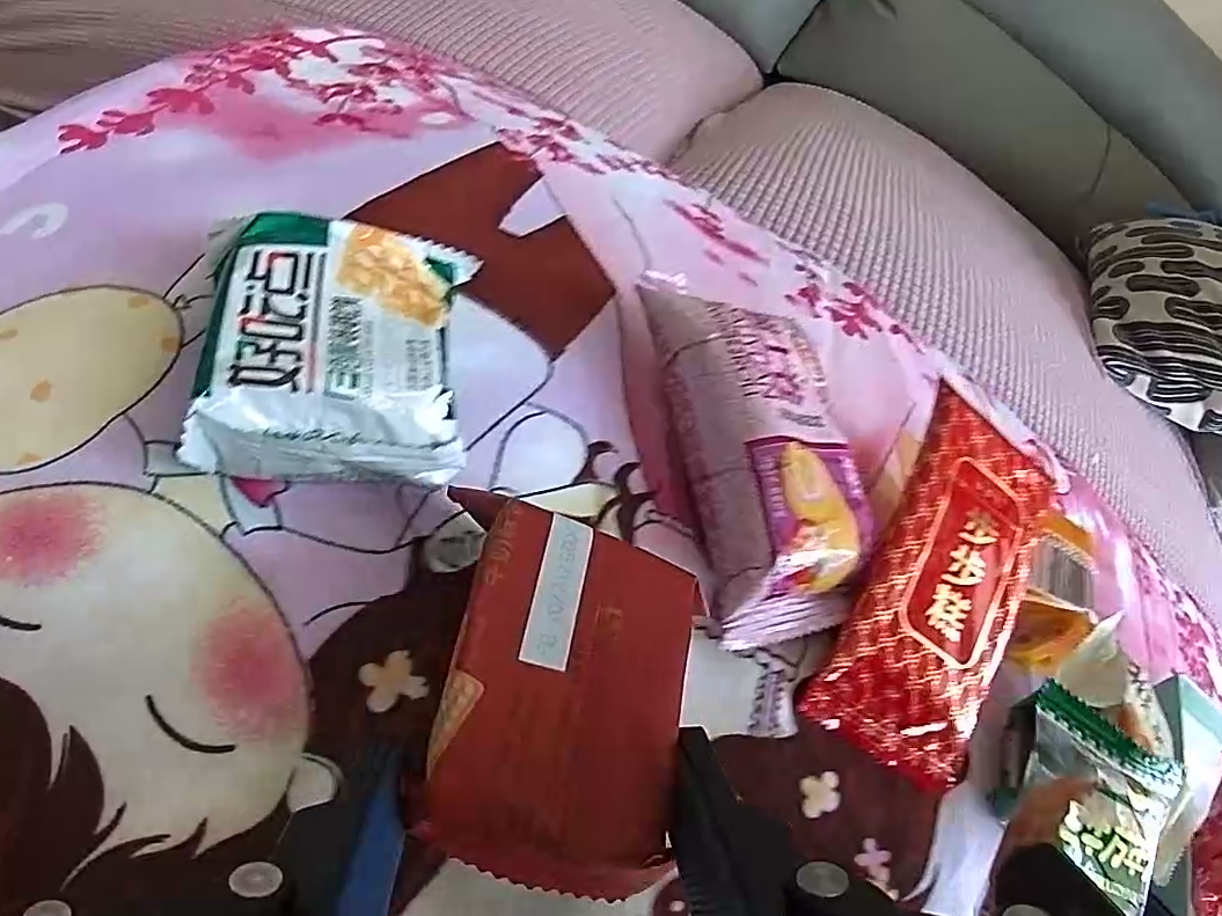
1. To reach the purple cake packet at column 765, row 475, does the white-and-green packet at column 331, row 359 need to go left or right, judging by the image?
right
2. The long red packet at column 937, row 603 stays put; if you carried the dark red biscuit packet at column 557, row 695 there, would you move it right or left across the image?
right
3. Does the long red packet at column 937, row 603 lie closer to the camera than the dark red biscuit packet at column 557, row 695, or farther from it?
farther
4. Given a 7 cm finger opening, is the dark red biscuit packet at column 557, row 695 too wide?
Nope.
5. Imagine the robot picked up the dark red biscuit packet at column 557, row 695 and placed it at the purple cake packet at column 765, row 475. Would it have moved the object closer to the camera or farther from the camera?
farther
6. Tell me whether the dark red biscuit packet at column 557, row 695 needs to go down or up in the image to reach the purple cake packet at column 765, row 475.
up
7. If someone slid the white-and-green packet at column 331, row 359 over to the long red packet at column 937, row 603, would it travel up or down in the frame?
down
